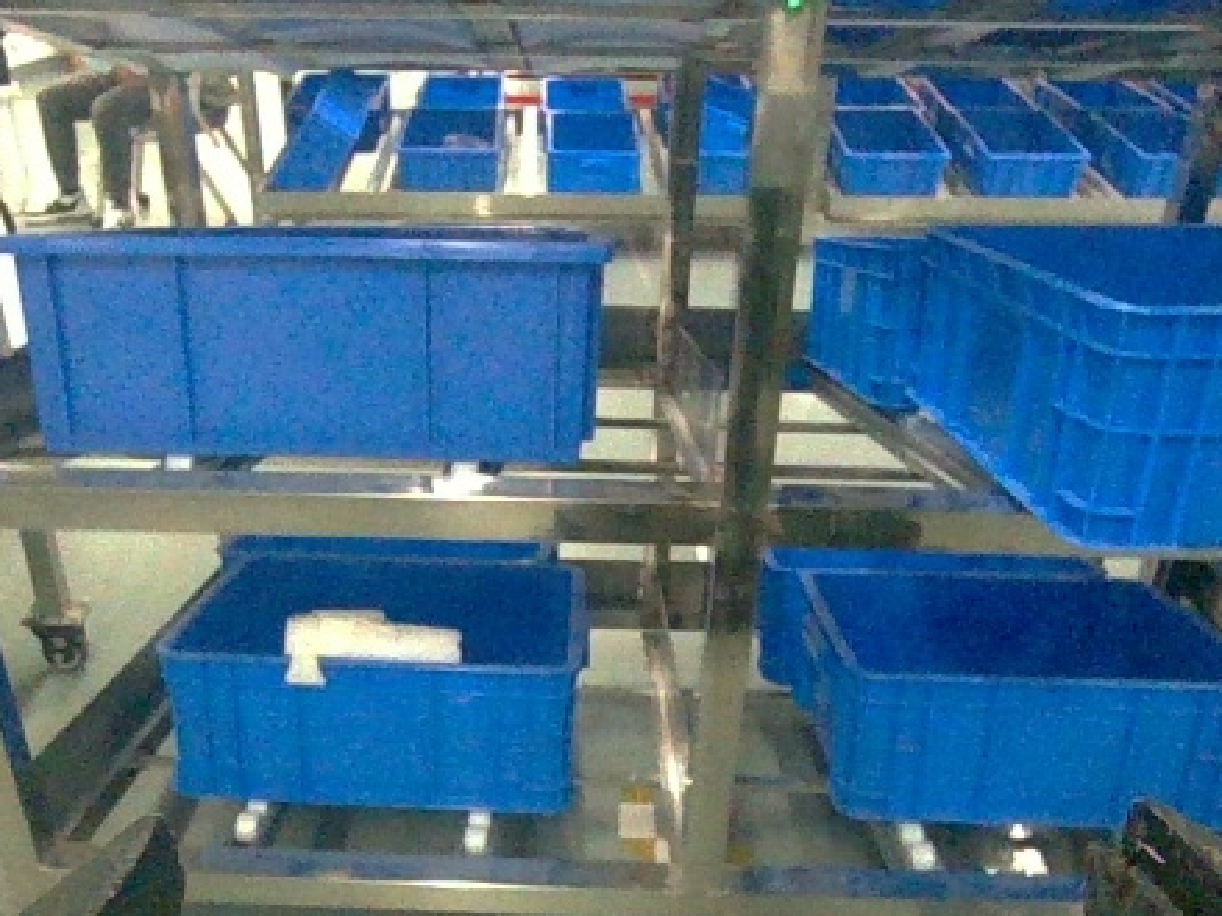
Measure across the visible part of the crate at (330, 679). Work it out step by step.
Actual size ≈ 40.6 cm
Edges: (164, 672), (576, 691)
Apparent size = √((576 − 164)² + (691 − 672)²) = 412 px
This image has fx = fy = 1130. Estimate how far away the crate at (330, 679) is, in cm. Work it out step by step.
Depth = focal length × actual size / apparent size = 1130 × 40.6 / 412 = 111.4 cm
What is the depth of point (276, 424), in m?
0.900
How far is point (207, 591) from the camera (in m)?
1.279
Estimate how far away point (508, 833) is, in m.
1.411
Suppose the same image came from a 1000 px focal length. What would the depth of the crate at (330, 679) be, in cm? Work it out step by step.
Depth = focal length × actual size / apparent size = 1000 × 40.6 / 412 = 98.5 cm
